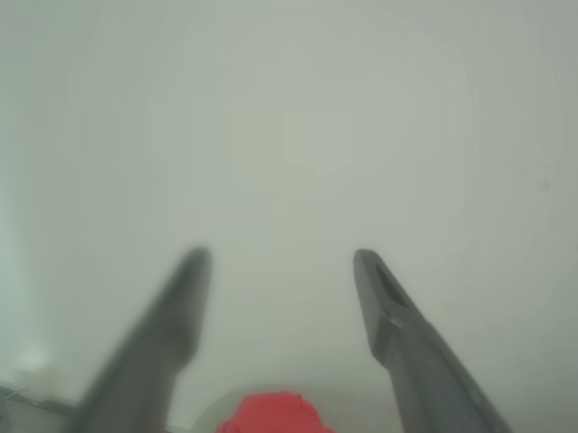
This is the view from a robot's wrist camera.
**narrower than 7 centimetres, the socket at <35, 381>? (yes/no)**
No

